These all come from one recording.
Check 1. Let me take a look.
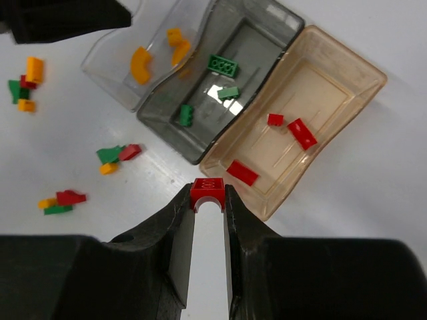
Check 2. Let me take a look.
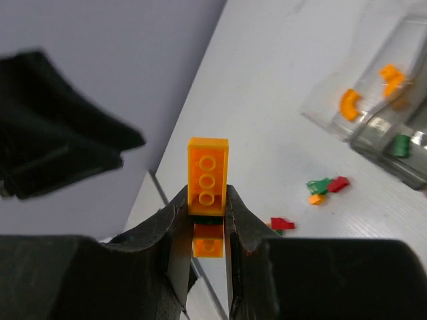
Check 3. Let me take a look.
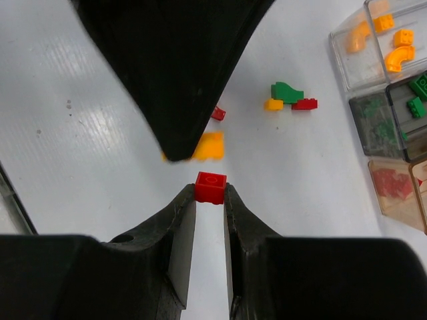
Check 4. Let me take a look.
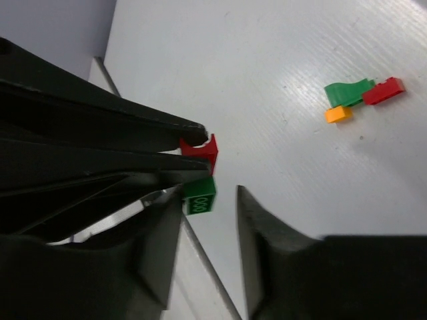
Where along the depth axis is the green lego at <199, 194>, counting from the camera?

Depth: 12.2 cm.

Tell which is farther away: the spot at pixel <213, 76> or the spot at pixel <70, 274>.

The more distant is the spot at pixel <213, 76>.

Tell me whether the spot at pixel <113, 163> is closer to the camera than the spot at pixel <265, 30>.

Yes

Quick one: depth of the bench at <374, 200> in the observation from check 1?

It's roughly 27.4 cm from the lens.

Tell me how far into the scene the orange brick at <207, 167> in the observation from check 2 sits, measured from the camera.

Roughly 11.0 cm.

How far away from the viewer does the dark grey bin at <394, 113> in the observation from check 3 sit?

About 24.8 cm.

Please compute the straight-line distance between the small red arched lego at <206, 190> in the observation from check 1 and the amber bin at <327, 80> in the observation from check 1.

roughly 21.4 cm

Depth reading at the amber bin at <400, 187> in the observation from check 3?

The amber bin at <400, 187> in the observation from check 3 sits about 27.5 cm away.

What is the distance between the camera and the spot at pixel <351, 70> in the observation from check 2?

35.5 cm or so.

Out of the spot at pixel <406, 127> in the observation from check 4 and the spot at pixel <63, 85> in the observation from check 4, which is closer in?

I'd say the spot at pixel <63, 85> in the observation from check 4.

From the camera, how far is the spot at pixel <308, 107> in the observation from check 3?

The camera is 28.7 cm from the spot at pixel <308, 107> in the observation from check 3.

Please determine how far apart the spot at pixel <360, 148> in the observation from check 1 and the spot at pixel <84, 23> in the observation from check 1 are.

27.9 cm

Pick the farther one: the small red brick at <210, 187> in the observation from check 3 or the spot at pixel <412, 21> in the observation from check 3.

The spot at pixel <412, 21> in the observation from check 3 is further.

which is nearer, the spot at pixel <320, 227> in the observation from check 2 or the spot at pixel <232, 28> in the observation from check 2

It's the spot at pixel <320, 227> in the observation from check 2.

